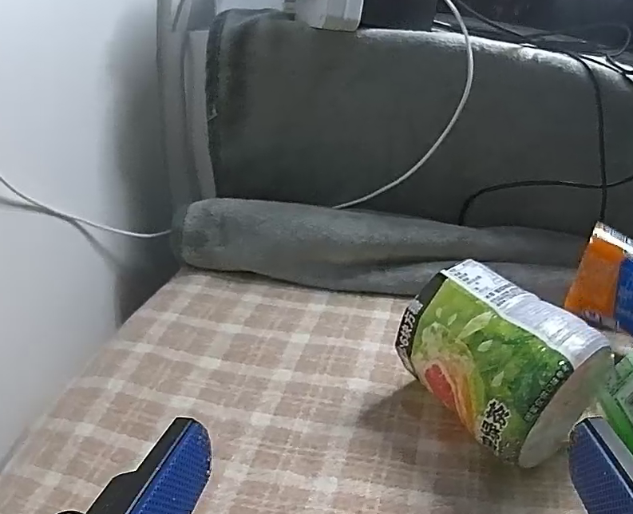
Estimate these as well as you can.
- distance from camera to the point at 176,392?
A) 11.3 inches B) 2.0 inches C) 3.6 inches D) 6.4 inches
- A
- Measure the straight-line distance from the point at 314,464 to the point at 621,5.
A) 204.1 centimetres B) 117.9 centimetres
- B
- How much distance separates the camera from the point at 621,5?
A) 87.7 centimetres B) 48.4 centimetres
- A
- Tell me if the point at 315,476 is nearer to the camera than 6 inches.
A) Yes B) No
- B
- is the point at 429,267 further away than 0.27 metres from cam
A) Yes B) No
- A
